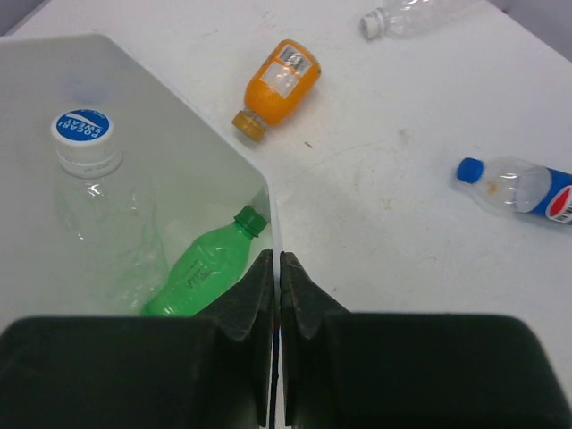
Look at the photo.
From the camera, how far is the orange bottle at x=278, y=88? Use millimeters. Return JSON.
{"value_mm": 399}
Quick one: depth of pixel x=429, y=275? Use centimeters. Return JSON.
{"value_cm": 43.7}
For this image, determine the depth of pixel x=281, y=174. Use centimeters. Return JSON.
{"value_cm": 44.6}
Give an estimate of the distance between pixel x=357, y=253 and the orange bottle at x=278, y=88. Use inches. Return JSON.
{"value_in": 8.6}
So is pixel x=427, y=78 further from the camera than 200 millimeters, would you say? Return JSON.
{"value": true}
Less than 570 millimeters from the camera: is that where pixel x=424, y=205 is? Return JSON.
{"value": true}
